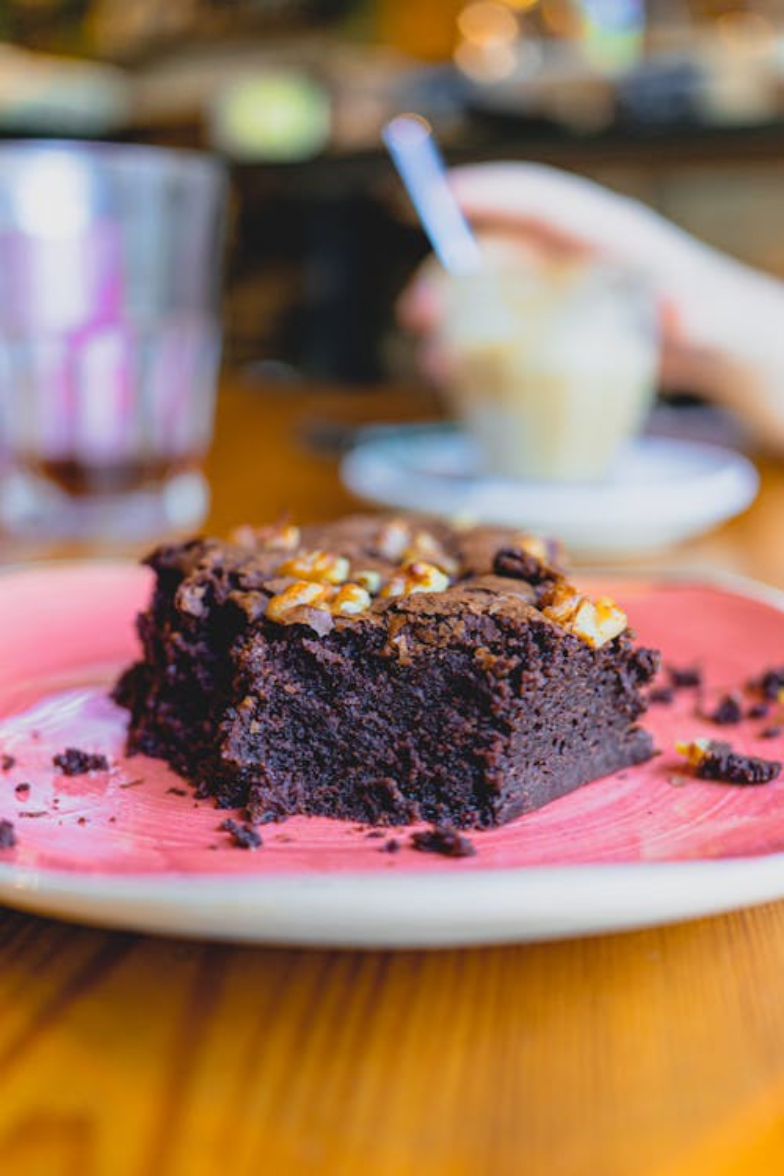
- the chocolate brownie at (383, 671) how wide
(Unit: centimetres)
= 6.1
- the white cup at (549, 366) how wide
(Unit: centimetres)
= 7.1
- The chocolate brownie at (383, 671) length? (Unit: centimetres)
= 10.1
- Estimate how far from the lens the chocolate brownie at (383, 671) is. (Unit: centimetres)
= 38.7
